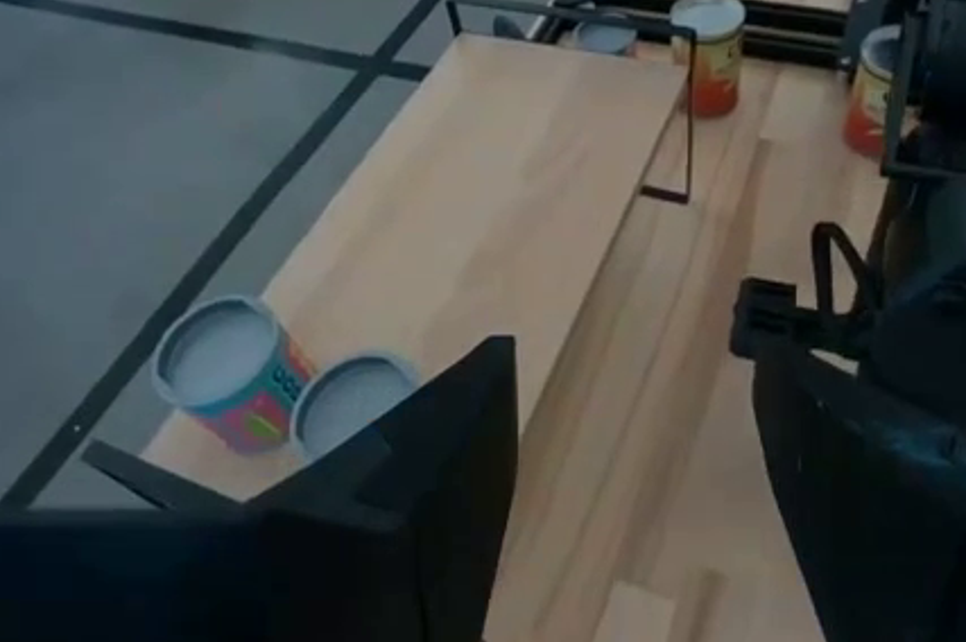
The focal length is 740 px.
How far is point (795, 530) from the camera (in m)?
0.092
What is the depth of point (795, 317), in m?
0.414
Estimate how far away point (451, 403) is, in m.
0.081
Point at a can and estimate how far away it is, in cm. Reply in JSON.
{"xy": [229, 369], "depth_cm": 36.7}
